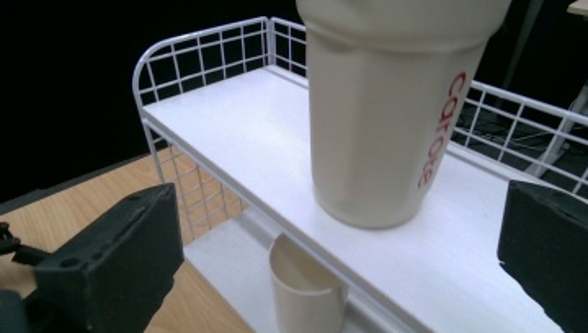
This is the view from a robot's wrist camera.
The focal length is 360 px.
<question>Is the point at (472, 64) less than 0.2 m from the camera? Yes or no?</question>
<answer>Yes</answer>
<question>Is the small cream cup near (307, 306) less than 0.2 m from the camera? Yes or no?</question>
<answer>No</answer>
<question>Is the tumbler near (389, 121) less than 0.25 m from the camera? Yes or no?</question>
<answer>Yes</answer>
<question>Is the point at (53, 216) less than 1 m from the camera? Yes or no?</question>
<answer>Yes</answer>
